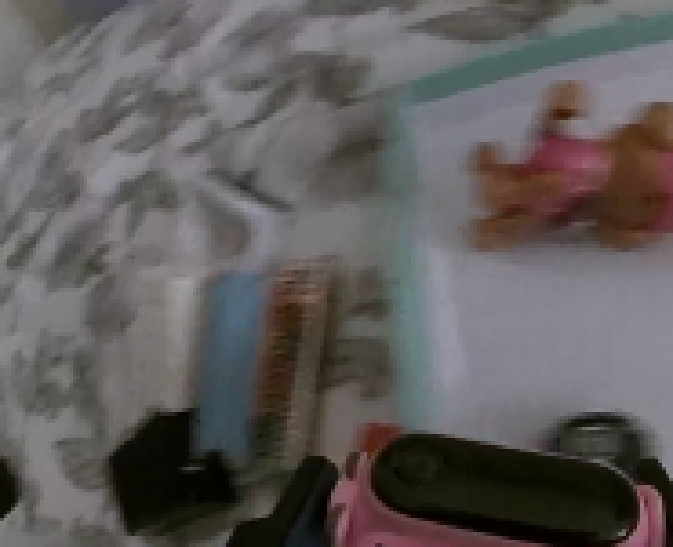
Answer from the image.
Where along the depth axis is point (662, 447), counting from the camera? 14.5 cm
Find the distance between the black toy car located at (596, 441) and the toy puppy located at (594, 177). 7.6 cm
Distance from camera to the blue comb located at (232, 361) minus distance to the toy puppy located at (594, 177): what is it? 4.0 cm
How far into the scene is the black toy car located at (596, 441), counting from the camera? 14.1 cm
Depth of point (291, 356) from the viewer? 21.0 cm
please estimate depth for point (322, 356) 21.9 cm
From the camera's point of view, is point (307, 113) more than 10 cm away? yes
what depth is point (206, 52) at 34.3 cm
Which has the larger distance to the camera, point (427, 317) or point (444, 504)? point (427, 317)
